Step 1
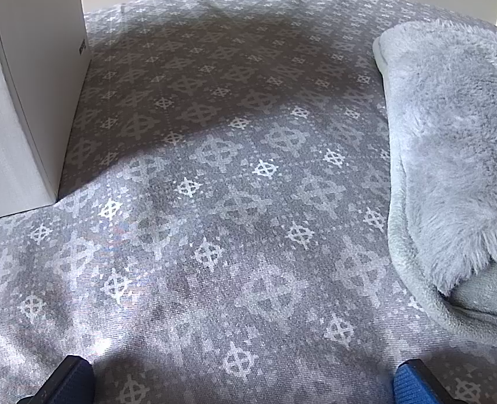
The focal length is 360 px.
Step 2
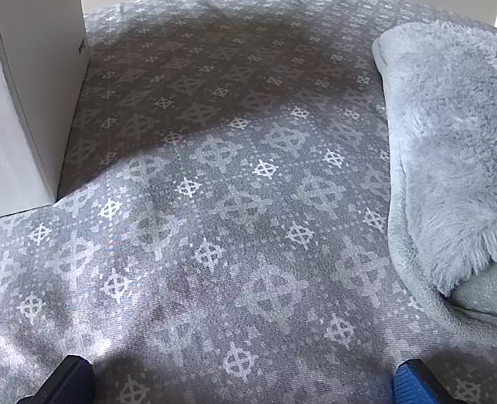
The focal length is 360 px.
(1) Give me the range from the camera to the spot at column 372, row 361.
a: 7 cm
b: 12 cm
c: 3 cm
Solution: b
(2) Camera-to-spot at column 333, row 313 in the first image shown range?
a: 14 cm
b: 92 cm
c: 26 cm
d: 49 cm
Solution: a
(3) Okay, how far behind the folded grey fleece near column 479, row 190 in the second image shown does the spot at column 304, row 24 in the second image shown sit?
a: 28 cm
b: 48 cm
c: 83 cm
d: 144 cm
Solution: a
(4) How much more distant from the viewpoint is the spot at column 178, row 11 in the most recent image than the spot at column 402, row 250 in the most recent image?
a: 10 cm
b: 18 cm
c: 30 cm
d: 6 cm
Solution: c
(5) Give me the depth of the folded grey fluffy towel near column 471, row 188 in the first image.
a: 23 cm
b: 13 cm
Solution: b
